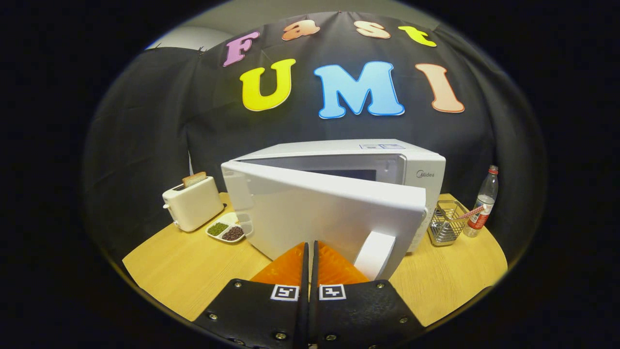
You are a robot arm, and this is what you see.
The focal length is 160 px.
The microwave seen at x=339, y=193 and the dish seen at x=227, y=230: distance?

44.2 centimetres

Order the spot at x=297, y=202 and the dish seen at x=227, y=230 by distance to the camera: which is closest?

the spot at x=297, y=202

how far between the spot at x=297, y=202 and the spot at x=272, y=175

4.5 centimetres

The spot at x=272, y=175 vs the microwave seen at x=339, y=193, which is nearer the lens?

the microwave seen at x=339, y=193

